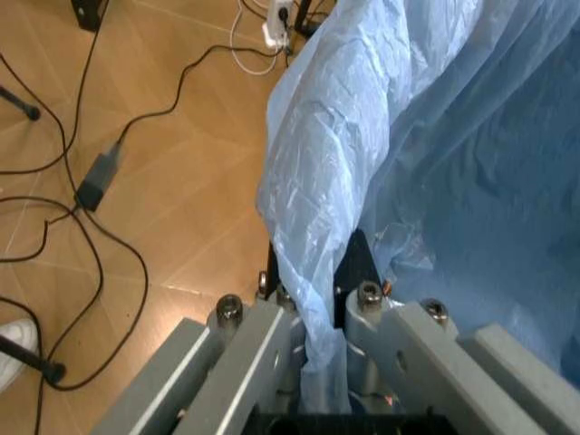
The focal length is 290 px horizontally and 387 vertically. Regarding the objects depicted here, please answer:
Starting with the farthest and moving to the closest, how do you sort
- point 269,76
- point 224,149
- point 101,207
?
point 269,76 > point 224,149 > point 101,207

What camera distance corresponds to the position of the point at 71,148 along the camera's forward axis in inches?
34.51

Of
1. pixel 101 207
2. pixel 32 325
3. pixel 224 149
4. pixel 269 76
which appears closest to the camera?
pixel 32 325

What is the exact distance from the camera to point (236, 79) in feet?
3.618

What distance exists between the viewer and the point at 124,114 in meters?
0.953

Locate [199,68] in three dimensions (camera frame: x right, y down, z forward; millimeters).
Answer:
(-329, -422, 1081)

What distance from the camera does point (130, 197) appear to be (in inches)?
34.31

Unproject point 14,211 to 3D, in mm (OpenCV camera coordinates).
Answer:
(-741, -21, 789)

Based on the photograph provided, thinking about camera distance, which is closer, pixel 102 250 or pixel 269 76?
pixel 102 250

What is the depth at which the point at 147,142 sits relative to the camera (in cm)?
94.0

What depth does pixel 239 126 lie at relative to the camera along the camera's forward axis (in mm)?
1041

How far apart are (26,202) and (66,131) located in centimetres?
19.2

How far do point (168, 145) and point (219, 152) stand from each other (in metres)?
0.164

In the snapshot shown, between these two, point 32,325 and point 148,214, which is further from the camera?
point 148,214

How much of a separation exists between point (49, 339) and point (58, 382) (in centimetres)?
8.4

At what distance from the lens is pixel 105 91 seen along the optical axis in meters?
0.964

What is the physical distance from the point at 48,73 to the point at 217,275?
2.438ft

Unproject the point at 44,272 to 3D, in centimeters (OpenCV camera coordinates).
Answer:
(-63.4, 9.8, 75.9)

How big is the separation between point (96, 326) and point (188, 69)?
0.702 meters

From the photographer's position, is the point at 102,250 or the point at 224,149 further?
the point at 224,149

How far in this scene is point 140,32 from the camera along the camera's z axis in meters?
1.071

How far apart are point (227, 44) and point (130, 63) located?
35.2 cm

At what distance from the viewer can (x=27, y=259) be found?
76.1cm
